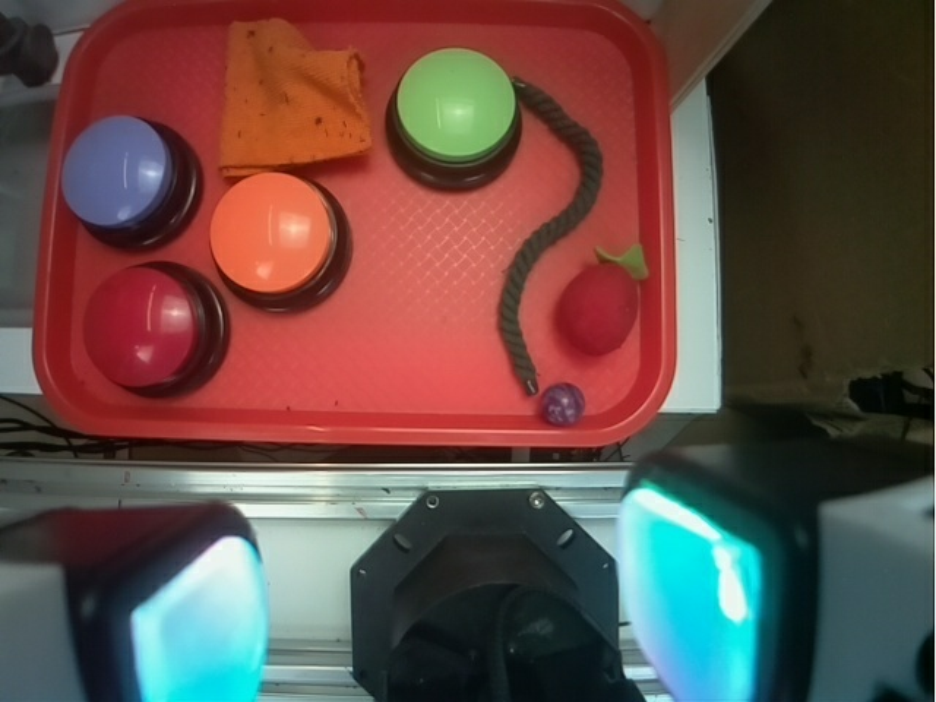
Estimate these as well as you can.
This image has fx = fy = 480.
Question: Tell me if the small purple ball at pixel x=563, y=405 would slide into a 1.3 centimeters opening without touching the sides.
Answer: No

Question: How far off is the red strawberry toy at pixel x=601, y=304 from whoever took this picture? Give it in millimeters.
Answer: The camera is 269 millimeters from the red strawberry toy at pixel x=601, y=304.

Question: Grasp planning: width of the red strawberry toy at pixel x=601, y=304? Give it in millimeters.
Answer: Something like 41 millimeters.

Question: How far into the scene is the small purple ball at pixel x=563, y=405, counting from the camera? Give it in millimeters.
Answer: It's about 281 millimeters away.

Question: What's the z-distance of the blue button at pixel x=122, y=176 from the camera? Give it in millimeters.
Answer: The depth is 269 millimeters.

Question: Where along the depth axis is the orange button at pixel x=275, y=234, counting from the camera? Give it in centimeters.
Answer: Depth: 26.8 centimeters.

